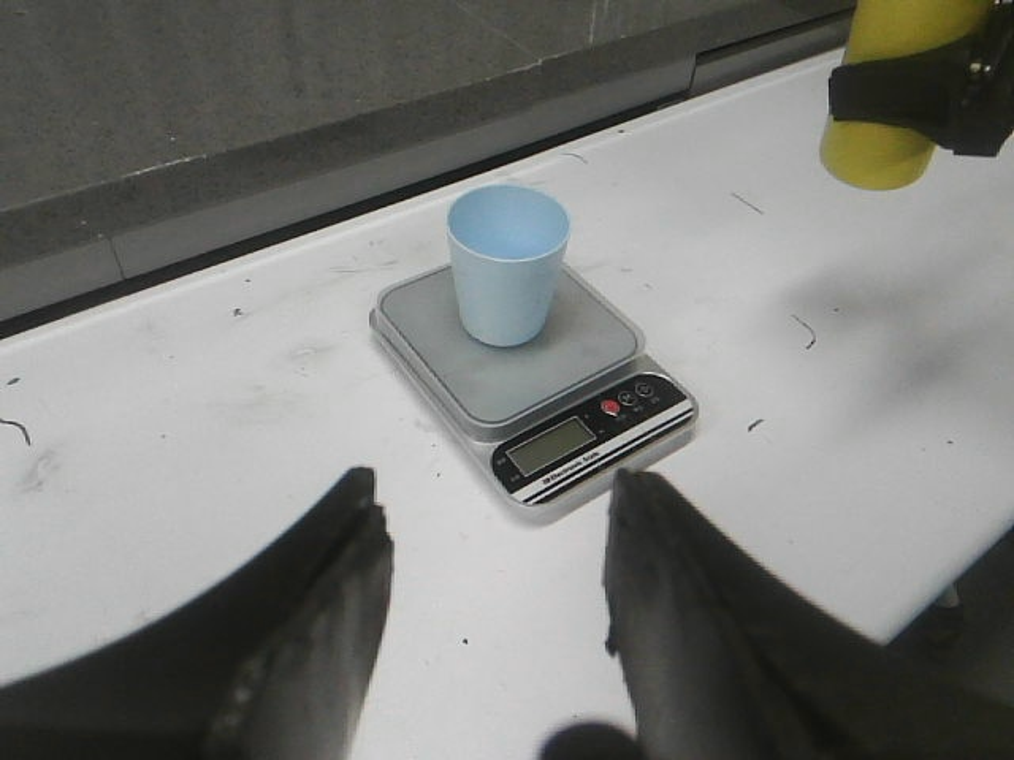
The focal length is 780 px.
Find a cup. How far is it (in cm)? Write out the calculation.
Position in the image: (509, 230)
Edge pixels: (508, 184), (508, 345)
Size in the image = 345 - 184 = 161 px
Physical size ≈ 10.1 cm
Distance from the camera = focal length × physical size / size in the image = 780 × 10.1 / 161 = 48.9 cm
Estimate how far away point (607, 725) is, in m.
0.375
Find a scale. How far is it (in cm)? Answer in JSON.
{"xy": [558, 410], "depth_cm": 48.3}
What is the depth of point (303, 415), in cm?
50.4
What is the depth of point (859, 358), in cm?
56.5
